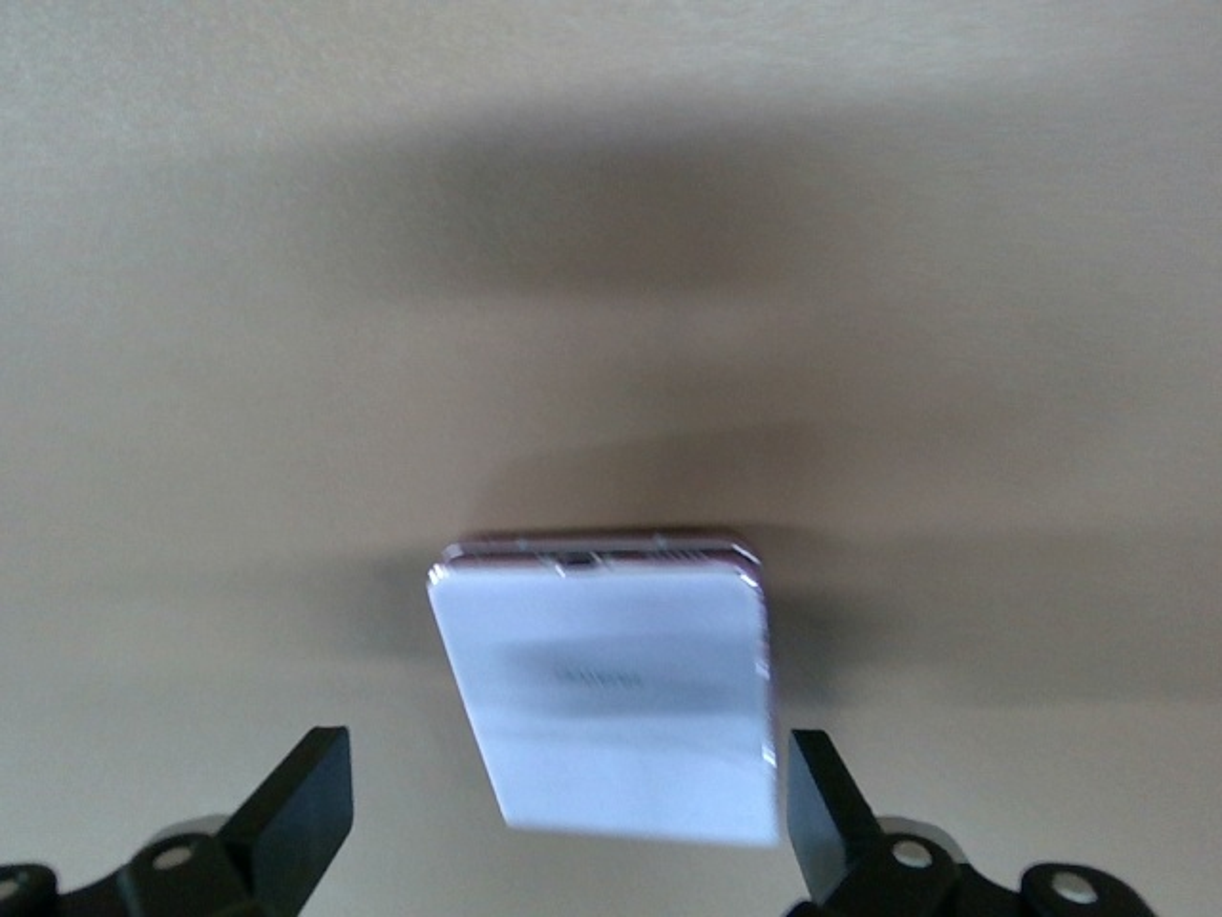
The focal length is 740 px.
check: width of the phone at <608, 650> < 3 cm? no
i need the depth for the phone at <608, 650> I'd estimate 16.0 cm.
